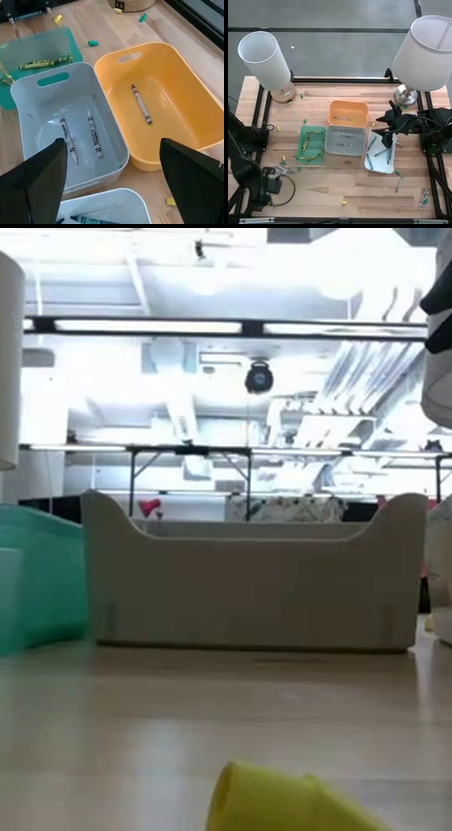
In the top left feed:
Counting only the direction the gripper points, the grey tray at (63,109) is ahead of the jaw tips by 26.5cm.
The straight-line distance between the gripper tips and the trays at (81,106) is 28.0cm.
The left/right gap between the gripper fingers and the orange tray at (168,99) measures 12.1cm to the right.
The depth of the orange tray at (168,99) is 37.9cm.
